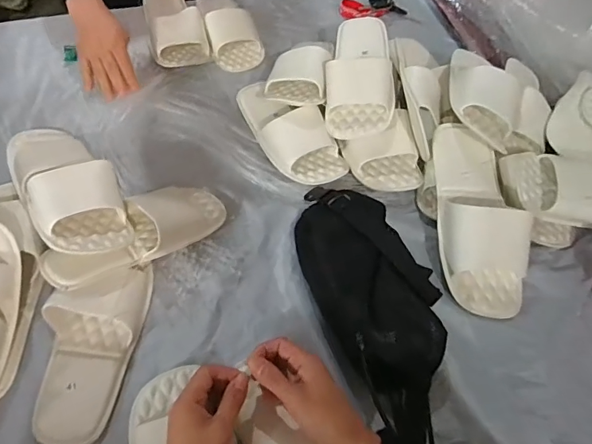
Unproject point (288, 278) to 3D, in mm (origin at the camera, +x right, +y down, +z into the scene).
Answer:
(-10, 72, 558)

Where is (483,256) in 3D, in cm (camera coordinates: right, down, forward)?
(24.3, 4.4, 56.9)

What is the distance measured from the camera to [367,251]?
52.2cm

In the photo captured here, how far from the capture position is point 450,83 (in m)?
0.673

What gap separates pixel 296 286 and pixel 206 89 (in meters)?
0.376

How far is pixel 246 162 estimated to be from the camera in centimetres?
64.6

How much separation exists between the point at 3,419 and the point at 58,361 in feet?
0.243

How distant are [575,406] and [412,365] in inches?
8.07

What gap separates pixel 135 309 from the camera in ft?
1.644

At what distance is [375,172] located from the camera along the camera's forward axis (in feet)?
2.123

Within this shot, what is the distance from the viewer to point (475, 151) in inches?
24.65

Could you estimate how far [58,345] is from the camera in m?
0.484

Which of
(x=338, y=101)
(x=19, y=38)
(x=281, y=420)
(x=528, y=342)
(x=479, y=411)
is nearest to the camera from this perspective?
(x=281, y=420)

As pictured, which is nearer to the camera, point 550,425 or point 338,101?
point 550,425

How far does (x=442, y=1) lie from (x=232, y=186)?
649 mm

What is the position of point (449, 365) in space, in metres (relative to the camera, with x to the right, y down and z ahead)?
(0.180, 0.169, 0.518)

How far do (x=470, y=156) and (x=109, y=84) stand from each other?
56.0 centimetres

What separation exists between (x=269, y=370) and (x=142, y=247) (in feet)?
0.763

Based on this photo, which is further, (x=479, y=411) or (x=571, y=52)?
(x=571, y=52)

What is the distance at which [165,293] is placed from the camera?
0.538 meters

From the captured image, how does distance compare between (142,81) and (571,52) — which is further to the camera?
(571,52)

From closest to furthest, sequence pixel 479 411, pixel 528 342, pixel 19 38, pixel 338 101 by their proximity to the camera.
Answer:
1. pixel 479 411
2. pixel 528 342
3. pixel 338 101
4. pixel 19 38

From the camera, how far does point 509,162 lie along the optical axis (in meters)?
0.643
